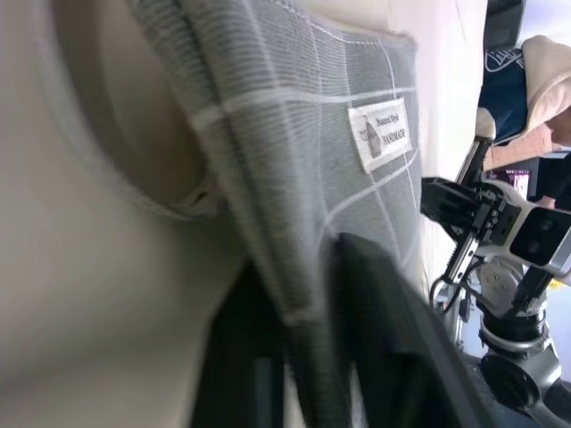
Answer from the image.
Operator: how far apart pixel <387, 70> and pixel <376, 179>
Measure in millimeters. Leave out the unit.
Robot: 52
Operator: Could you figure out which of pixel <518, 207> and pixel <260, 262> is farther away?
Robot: pixel <518, 207>
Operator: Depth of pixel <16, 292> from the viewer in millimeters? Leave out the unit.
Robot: 66
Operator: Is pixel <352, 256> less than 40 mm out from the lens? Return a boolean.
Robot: false
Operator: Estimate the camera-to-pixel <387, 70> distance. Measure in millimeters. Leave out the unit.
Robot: 148
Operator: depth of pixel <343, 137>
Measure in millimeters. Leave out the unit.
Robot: 114
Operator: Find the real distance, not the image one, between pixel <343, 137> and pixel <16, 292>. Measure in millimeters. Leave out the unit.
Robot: 94
